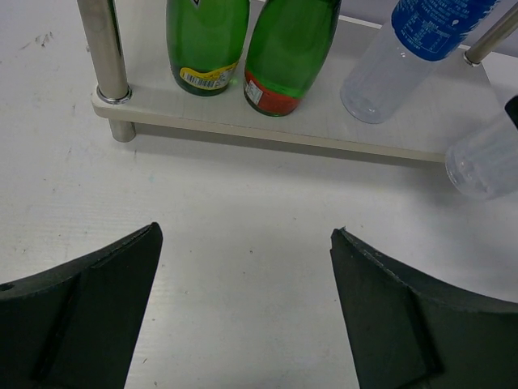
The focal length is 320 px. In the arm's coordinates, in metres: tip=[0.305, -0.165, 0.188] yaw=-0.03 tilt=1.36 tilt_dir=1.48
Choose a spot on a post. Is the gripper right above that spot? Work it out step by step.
Post: pixel (98, 12)
Going straight down, the gripper lands at: (201, 295)
Error right in the picture ≈ -0.103 m
Error up in the picture ≈ 0.155 m
Picture right, in the arm's axes = (cos(yaw), sin(yaw)) = (cos(-0.03), sin(-0.03)) = (1.000, -0.030)
Picture up, in the arm's axes = (-sin(yaw), cos(yaw)) = (0.030, 1.000)
Move = error right * picture right + error up * picture up = -0.103 * (1.000, -0.030) + 0.155 * (0.030, 1.000) = (-0.098, 0.158) m
Goal = tip + move = (0.305, -0.165) + (-0.098, 0.158) = (0.207, -0.007) m
Distance to move = sqrt((-0.098)^2 + 0.158^2) = 0.186 m
Lined up (within 0.02 m)? 0.186 >= 0.02, so no
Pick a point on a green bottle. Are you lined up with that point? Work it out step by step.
Green bottle: pixel (205, 28)
Going straight down, the gripper lands at: (201, 295)
Error right in the picture ≈ -0.030 m
Error up in the picture ≈ 0.176 m
Picture right, in the arm's axes = (cos(yaw), sin(yaw)) = (cos(-0.03), sin(-0.03)) = (1.000, -0.030)
Picture up, in the arm's axes = (-sin(yaw), cos(yaw)) = (0.030, 1.000)
Move = error right * picture right + error up * picture up = -0.030 * (1.000, -0.030) + 0.176 * (0.030, 1.000) = (-0.025, 0.177) m
Goal = tip + move = (0.305, -0.165) + (-0.025, 0.177) = (0.280, 0.012) m
Distance to move = sqrt((-0.025)^2 + 0.177^2) = 0.179 m
Lined up (within 0.02 m)? 0.179 >= 0.02, so no
